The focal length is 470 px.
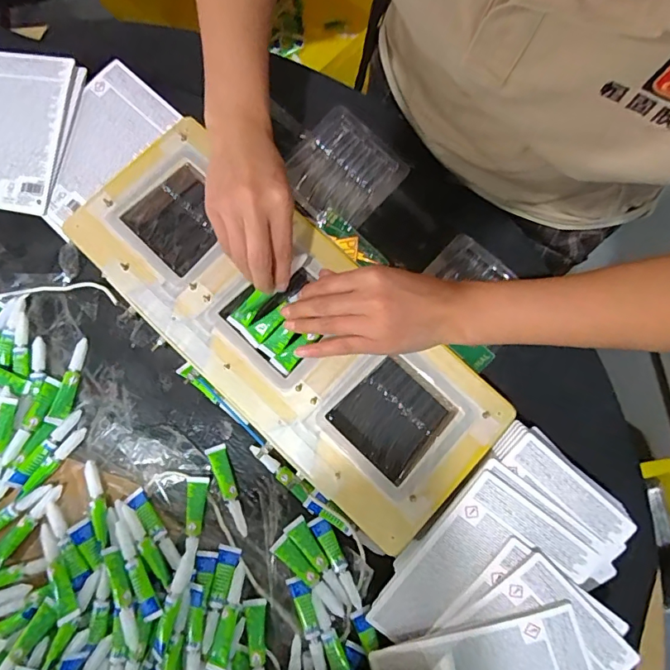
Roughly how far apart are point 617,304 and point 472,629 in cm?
28.0

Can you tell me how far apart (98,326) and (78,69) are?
0.902ft

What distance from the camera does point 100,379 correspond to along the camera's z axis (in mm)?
457

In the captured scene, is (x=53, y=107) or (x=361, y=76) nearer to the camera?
(x=53, y=107)

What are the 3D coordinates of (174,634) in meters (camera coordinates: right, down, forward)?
(-0.133, 0.247, 0.390)

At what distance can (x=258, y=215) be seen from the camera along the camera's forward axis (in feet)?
1.170

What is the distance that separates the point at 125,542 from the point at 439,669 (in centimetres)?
27.5

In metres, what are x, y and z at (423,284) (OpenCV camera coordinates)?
(0.071, -0.040, 0.375)

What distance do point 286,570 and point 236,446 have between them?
0.119 meters

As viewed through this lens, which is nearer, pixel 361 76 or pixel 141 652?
pixel 141 652

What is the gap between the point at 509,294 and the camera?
14.75 inches

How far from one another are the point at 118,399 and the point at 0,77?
0.365 meters

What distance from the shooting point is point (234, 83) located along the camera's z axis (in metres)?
0.384

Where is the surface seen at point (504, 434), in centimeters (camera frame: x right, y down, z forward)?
(14.8, 8.7, 41.4)

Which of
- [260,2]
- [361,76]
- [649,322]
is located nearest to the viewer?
[649,322]

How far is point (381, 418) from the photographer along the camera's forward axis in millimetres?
426

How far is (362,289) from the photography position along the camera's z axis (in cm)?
37.2

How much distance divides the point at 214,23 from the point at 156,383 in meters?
0.314

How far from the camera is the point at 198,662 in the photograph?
39.2cm

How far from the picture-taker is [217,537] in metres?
0.427

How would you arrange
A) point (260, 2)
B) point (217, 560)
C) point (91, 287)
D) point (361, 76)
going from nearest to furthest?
point (260, 2) → point (217, 560) → point (91, 287) → point (361, 76)

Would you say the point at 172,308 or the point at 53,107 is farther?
the point at 53,107

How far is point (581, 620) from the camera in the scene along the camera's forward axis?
0.373 metres
